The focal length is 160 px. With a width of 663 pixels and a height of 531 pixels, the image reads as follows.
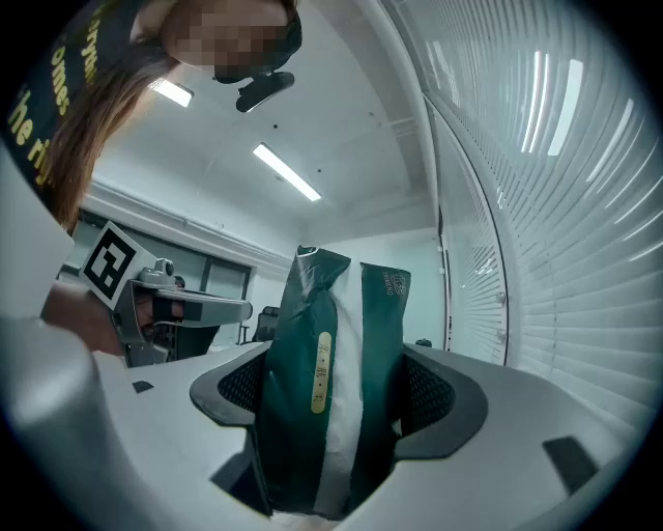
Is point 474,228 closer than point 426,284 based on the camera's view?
Yes

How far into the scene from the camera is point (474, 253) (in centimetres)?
68.0

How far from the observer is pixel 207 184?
2.217m

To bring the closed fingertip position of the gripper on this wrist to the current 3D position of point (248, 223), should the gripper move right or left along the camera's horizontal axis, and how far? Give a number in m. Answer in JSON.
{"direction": "left", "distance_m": 1.780}

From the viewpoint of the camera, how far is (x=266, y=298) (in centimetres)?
339.1

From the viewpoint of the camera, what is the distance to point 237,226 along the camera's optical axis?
276.3 centimetres

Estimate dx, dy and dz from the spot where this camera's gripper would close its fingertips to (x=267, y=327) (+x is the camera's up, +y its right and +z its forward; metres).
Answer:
(-1.025, -1.196, 2.502)

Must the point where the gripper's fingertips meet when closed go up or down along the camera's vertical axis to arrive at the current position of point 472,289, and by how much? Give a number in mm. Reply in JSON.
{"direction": "down", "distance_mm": 76}

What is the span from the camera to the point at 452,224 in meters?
1.139

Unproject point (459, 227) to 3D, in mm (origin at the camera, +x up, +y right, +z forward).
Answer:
(291, 908, 937)

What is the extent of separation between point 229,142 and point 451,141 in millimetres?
3080

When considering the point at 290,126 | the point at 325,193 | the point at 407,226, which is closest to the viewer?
the point at 290,126

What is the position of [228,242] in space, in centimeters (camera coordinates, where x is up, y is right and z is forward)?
(46.7, -192.7, 251.5)

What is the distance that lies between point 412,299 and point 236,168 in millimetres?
3911

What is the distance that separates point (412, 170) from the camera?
97.63 inches

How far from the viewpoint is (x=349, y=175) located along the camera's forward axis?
2.760 metres

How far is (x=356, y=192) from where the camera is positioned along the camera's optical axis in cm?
318.0

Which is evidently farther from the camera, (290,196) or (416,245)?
(290,196)

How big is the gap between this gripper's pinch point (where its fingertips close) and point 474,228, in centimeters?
94.3

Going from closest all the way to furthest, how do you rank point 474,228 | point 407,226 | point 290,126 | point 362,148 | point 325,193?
1. point 474,228
2. point 290,126
3. point 362,148
4. point 407,226
5. point 325,193

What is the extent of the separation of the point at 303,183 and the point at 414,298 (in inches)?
96.87

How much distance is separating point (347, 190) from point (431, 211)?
1.738 metres

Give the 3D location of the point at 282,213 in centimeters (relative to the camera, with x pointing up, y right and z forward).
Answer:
(136.2, -129.2, 366.9)

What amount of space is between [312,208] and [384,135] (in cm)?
232.0

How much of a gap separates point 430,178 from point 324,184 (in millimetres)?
1971

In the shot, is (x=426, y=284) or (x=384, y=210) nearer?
(x=426, y=284)

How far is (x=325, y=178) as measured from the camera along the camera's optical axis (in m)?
2.839
